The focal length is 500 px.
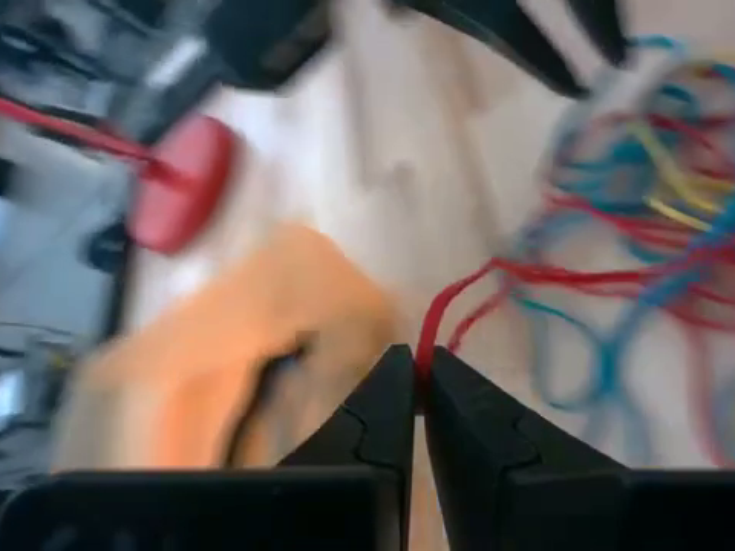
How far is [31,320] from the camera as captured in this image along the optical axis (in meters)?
3.404

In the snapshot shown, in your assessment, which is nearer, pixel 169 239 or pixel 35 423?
pixel 169 239

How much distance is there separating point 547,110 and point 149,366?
0.315 metres

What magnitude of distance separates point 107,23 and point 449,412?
5.019 meters

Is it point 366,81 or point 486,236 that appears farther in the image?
point 366,81

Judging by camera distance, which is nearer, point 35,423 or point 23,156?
point 35,423

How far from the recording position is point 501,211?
0.829 ft

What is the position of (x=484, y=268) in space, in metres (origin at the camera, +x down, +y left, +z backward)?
(-0.003, -0.058, -0.247)

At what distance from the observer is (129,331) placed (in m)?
0.496

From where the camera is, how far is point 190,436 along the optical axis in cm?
35.6

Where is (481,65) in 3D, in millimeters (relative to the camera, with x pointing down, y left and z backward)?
(-128, -69, -300)

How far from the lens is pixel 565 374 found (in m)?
0.202

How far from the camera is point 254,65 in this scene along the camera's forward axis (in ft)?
0.503

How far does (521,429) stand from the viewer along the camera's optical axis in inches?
2.65

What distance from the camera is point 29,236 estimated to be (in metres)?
4.200

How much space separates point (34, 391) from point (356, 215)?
11.040 feet

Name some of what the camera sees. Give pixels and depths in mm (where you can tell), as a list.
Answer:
- red band [469,291]
- bin [231,368]: 352 mm

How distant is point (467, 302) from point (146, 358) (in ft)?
0.790
